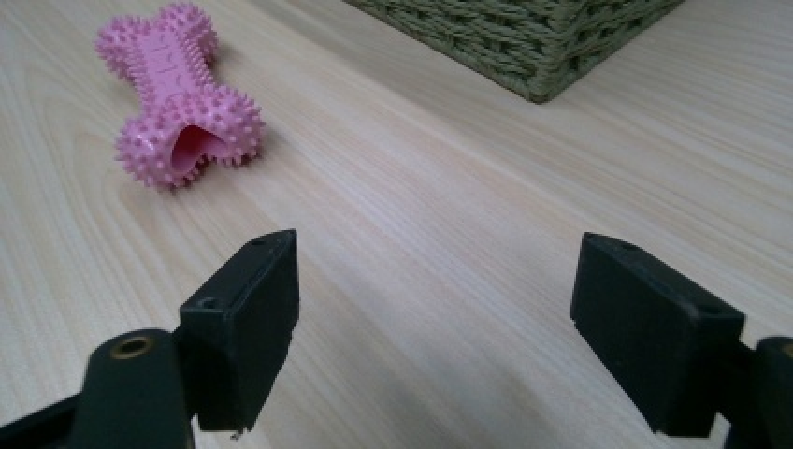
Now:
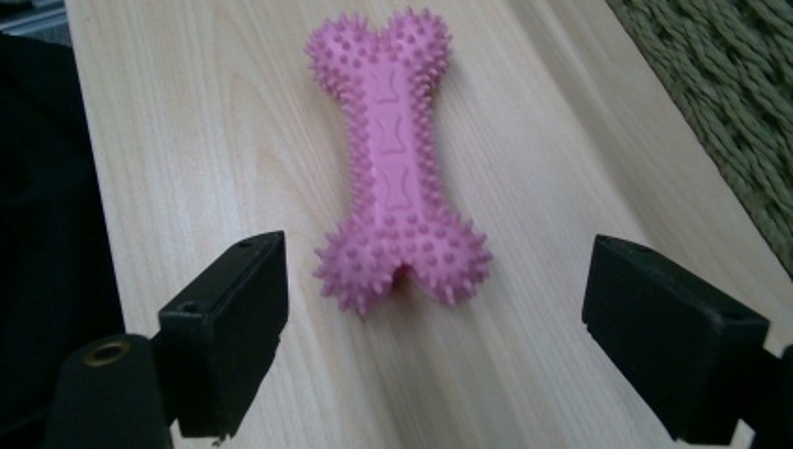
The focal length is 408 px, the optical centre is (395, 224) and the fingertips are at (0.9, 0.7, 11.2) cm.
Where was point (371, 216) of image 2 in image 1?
[154, 105]
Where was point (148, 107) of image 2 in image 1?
out of view
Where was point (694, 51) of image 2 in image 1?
out of view
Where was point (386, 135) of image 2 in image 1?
[160, 63]
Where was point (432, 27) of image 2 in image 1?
[189, 8]
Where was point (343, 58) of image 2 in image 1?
[122, 38]
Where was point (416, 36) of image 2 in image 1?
[176, 14]
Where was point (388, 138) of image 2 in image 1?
[162, 63]
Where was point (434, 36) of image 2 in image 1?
[192, 12]
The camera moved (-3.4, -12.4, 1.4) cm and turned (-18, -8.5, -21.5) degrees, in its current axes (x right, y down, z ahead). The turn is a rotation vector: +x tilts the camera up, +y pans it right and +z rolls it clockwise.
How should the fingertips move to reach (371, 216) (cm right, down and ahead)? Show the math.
In image 1: (154, 105)
Lens distortion: small
With the camera's turn undone = (154, 105) rotated by (18, 8.5, 21.5) degrees = (283, -121)
Shift in y = -121 - 216 = -337 px
Pixels from centre = -121 - 224 = -345 px
Depth = (focal length * move down - pixels from centre * move ahead) / shift = (408 * (-12.4) - (-345) * 1.4) / (-337) = (-5059.2 - (-483)) / (-337) = -4576.2 / (-337) = 13.6 cm
Right of the camera = (x - centre x) * depth / focal length = (371 - 395) * 13.6 / 408 = -0.8 cm
Down from the camera = (y - centre y) * depth / focal length = (216 - 224) * 13.6 / 408 = -0.3 cm
From the fingertips = (right, down, depth) - fingertips = (-0.8, -0.3, 13.6) - (0.9, 0.7, 11.2) = (-1.7, -1.0, 2.4) cm
Between the fingers? no
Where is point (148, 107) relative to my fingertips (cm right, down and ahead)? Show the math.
In image 1: out of view, so can't triangulate
Depth by eye ≈ 18.1 cm
Right of the camera = (x - centre x) * depth / focal length = (148 - 395) * 18.1 / 408 = -11.0 cm
Down from the camera = (y - centre y) * depth / focal length = (107 - 224) * 18.1 / 408 = -5.2 cm
From the fingertips = (right, down, depth) - fingertips = (-11.0, -5.2, 18.1) - (0.9, 0.7, 11.2) = (-11.9, -5.9, 6.9) cm
Between the fingers? no
